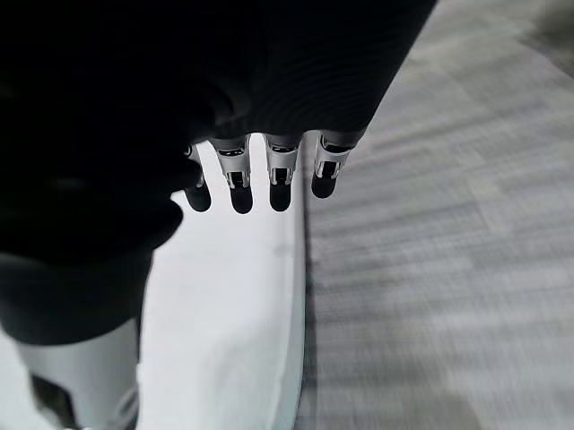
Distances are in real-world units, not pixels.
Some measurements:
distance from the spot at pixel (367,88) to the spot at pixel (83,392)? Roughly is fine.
0.11 m
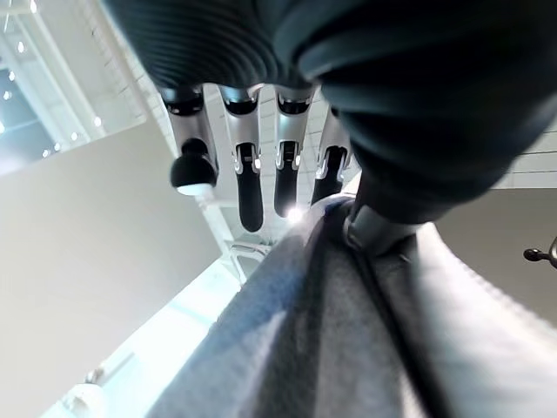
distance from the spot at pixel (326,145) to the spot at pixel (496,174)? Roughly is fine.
0.09 m
